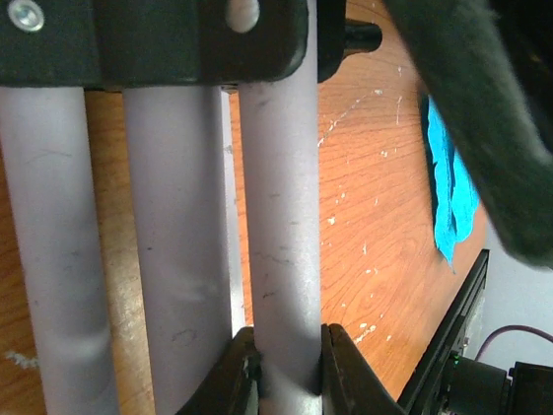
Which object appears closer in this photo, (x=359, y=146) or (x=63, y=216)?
(x=63, y=216)

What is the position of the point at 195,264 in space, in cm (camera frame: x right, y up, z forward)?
(-1.5, -1.0, 7.0)

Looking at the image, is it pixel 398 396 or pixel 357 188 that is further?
pixel 398 396

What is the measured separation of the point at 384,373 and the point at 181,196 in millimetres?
278

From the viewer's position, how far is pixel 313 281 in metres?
0.07

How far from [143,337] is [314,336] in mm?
59

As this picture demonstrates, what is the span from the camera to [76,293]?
0.238 feet

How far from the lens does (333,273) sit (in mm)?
200

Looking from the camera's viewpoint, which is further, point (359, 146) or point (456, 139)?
point (359, 146)

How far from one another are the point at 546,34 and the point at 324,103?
0.12 metres

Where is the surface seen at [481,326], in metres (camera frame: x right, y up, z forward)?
(0.386, -0.225, 0.712)

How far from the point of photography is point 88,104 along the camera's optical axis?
8.8cm

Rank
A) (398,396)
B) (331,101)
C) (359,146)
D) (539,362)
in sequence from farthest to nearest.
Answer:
(539,362)
(398,396)
(359,146)
(331,101)

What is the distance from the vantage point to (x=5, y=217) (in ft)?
0.26

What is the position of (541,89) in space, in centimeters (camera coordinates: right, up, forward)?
(4.0, 1.8, 5.6)

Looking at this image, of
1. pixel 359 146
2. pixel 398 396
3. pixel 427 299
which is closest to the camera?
pixel 359 146

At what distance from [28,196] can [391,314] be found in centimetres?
26.9

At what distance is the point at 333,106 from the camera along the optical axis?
6.98 inches

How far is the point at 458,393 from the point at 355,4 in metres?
0.41

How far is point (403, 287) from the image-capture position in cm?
30.1

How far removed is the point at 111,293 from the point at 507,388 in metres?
0.45

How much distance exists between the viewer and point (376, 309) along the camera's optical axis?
10.14 inches

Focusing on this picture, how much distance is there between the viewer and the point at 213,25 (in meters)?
0.06
